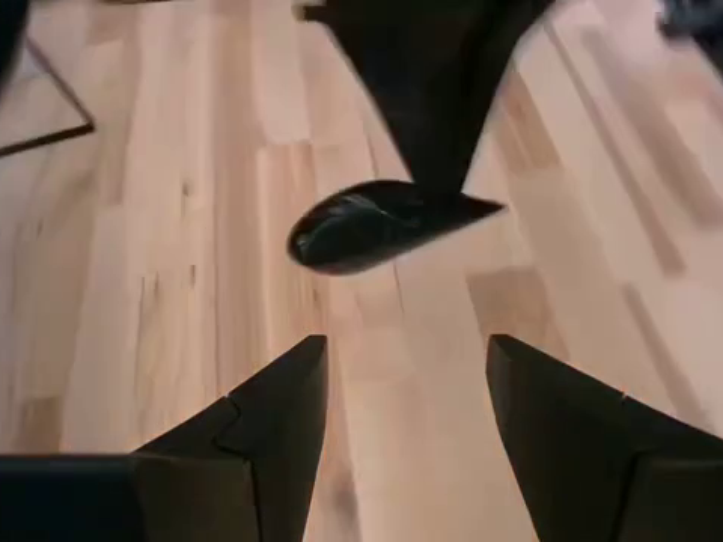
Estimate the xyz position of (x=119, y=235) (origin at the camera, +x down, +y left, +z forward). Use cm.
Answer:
(-2.7, 18.3, 37.0)

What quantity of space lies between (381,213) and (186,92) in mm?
356

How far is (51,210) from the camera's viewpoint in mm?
391

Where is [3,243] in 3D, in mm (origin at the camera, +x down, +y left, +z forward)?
(-22, 280, 380)

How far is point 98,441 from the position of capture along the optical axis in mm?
293

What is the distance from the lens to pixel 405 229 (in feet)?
0.530

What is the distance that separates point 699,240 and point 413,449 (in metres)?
0.225

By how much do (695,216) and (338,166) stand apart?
0.815ft

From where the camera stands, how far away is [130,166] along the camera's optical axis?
1.328 feet

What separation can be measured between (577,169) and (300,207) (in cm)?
20.1

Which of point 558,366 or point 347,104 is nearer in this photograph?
point 558,366

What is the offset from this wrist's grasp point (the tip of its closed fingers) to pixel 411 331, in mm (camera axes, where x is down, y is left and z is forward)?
(18, -20, 192)

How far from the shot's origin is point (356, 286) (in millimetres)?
322

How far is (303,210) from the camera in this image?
0.359 metres

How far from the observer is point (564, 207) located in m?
0.332

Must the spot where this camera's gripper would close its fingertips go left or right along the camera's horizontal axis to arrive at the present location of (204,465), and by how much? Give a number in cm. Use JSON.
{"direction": "left", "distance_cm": 2.6}

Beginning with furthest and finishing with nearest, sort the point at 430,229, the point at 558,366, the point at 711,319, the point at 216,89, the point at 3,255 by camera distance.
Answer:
1. the point at 216,89
2. the point at 3,255
3. the point at 711,319
4. the point at 430,229
5. the point at 558,366

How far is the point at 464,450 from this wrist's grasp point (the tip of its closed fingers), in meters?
0.179

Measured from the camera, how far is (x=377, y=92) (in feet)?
0.519

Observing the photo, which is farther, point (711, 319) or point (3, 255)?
point (3, 255)

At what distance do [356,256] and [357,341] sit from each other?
142 mm

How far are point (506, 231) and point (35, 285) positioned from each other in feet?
1.116

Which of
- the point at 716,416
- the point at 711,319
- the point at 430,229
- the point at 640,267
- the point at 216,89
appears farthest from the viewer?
the point at 216,89

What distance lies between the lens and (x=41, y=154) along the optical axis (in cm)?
42.7

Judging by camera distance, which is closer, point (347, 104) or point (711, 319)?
point (711, 319)

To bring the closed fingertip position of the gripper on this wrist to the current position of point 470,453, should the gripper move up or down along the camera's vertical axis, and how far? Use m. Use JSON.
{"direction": "down", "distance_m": 0.079}

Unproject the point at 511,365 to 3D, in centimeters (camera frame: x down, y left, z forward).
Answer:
(1.8, -2.8, 9.0)
